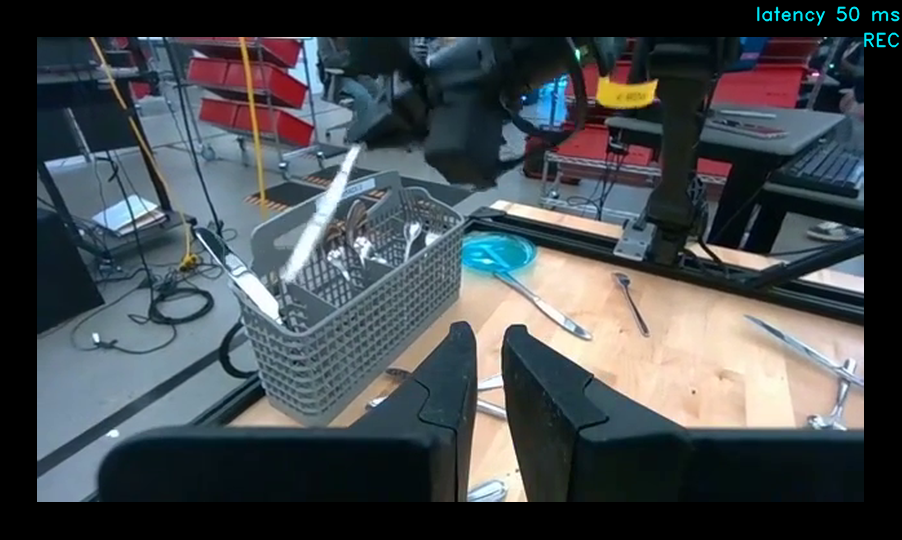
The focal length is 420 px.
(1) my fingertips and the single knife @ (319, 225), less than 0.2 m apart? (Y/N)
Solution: N
